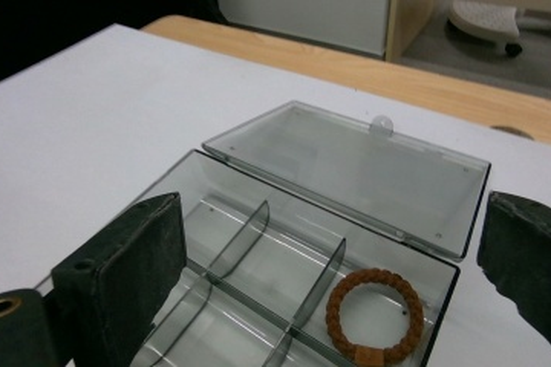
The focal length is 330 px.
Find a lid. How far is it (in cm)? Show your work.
Position in the image: (401, 184)
Edges: (256, 119), (474, 215)
Size in pixels = √((474 − 256)² + (215 − 119)²) = 238 px
Actual size ≈ 19.8 cm
Depth = focal length × actual size ÷ size in pixels = 330 × 19.8 ÷ 238 = 27.5 cm
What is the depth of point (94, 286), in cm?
5.6
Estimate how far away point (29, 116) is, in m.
0.358
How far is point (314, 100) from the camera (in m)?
0.334
